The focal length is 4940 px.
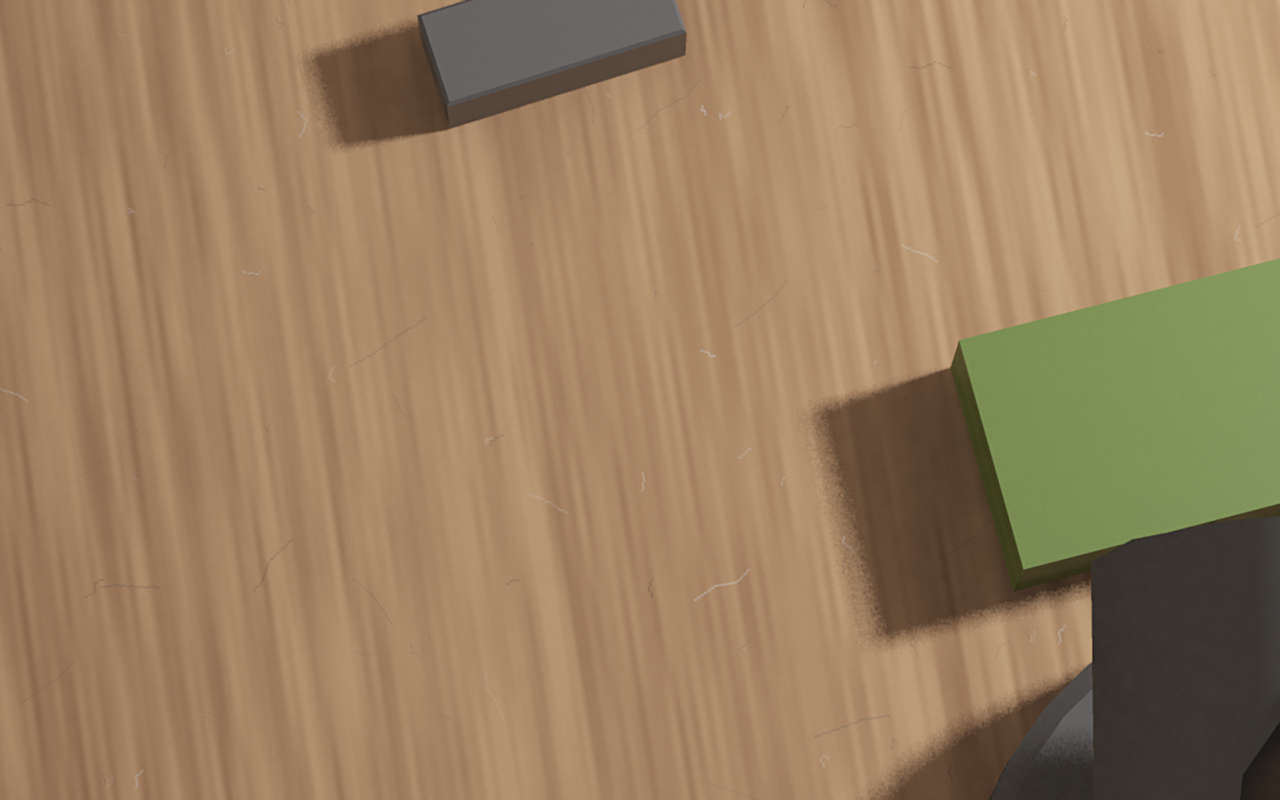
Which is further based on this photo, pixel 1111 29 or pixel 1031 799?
pixel 1111 29

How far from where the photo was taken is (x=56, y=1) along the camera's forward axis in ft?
3.346

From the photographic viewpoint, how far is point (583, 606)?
994 mm

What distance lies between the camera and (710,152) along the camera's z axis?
1.014m

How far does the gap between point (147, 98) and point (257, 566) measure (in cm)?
10.1

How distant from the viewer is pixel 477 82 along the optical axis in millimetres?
997

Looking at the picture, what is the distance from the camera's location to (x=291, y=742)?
98.9 centimetres

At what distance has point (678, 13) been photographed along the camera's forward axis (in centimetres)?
100.1

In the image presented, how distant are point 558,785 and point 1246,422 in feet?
0.508

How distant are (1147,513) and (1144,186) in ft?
0.254

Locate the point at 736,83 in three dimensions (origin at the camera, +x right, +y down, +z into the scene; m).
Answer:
(0.020, -0.065, 1.017)

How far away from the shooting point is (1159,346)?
980mm

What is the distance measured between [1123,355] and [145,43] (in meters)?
0.212

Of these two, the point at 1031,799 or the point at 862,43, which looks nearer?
the point at 1031,799

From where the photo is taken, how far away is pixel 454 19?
1000mm

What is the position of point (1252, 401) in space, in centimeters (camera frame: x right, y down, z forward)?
(12.1, 0.0, 97.8)

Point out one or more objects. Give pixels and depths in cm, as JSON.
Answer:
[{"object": "block", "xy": [540, 49], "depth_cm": 99.9}]
